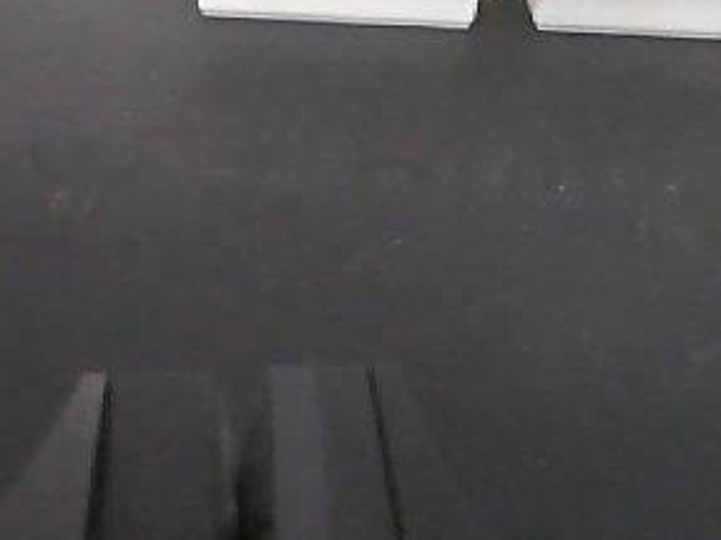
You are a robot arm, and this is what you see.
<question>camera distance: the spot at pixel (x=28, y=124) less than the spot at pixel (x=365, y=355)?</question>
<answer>no</answer>
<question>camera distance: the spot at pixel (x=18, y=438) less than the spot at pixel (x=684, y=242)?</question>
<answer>yes</answer>
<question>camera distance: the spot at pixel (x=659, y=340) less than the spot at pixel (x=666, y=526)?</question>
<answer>no</answer>
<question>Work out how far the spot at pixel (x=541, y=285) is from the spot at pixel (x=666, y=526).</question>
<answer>Straight line: 10.2 centimetres.</answer>
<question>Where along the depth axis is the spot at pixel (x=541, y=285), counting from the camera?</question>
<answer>41.7 centimetres, roughly.</answer>
